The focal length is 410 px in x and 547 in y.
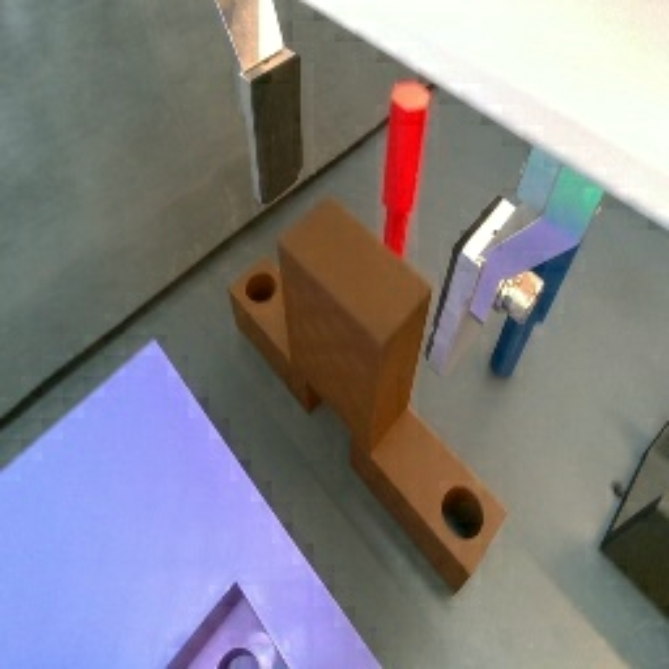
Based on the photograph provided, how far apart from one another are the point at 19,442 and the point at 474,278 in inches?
10.38

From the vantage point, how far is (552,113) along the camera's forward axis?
6.2cm

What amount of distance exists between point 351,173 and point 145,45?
0.170m

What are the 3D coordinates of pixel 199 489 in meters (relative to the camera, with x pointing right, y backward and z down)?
(-0.053, -0.170, 0.048)

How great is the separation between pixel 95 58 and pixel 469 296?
10.43 inches

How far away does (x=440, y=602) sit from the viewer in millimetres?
199

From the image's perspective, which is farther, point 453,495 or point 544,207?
point 453,495

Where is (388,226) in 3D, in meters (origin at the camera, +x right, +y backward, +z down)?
(0.041, -0.276, -0.056)

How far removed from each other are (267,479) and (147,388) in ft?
0.248

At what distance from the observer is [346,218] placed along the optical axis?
0.582ft

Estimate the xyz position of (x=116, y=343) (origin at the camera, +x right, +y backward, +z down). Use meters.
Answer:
(-0.141, -0.273, 0.003)

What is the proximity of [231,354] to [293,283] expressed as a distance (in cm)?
10.5

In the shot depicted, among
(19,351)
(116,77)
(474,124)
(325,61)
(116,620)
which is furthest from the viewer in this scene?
(474,124)

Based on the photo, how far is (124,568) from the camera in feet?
0.512

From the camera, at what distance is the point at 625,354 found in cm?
26.5

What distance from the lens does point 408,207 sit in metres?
0.258

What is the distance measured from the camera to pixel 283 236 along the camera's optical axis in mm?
173

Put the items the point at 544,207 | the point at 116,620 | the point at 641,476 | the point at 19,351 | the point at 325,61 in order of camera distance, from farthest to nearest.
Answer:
the point at 325,61
the point at 19,351
the point at 641,476
the point at 116,620
the point at 544,207

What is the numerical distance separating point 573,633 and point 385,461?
0.351 ft

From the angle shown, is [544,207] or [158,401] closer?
[544,207]

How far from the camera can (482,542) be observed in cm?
18.2

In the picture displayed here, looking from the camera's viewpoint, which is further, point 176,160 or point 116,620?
point 176,160

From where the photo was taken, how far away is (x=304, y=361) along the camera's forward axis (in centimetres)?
21.0
